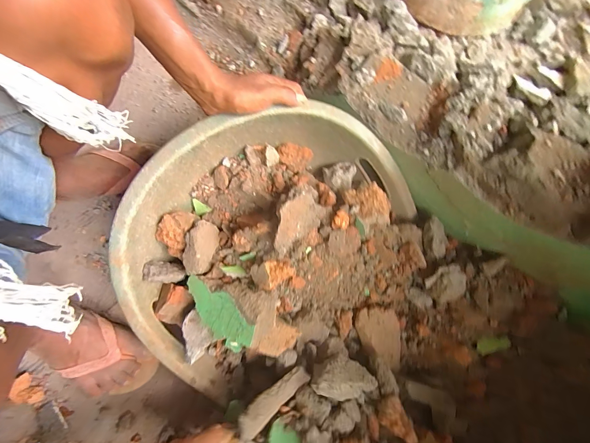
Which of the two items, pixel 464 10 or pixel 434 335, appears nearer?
pixel 434 335

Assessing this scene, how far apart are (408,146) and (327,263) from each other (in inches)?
8.11

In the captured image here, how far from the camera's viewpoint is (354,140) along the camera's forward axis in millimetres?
458

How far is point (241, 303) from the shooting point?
0.393 meters

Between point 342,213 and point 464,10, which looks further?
point 464,10

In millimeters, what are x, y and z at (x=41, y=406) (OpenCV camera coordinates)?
(-378, 276, 461)

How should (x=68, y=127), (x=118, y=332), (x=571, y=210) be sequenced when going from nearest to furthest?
(x=68, y=127) → (x=571, y=210) → (x=118, y=332)

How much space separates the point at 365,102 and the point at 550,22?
18.47 inches

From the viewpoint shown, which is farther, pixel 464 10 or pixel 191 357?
pixel 464 10

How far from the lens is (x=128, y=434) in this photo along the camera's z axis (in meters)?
0.456

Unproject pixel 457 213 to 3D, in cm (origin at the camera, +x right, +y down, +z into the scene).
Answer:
(23.9, -1.1, 45.3)

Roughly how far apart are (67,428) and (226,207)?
0.402 meters

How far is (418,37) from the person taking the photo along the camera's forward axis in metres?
0.568

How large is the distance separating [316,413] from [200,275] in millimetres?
233

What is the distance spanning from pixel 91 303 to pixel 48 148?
11.19 inches

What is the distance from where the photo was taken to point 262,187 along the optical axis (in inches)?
19.52

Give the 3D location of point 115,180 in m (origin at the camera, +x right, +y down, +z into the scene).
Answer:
(-0.307, -0.070, 0.527)

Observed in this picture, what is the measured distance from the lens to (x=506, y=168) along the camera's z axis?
37.3 centimetres

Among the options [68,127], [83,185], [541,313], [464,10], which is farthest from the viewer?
[464,10]

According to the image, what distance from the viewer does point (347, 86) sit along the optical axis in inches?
18.45

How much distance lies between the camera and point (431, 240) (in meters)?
0.450

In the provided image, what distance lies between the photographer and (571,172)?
353 mm

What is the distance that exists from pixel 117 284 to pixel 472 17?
0.742 metres
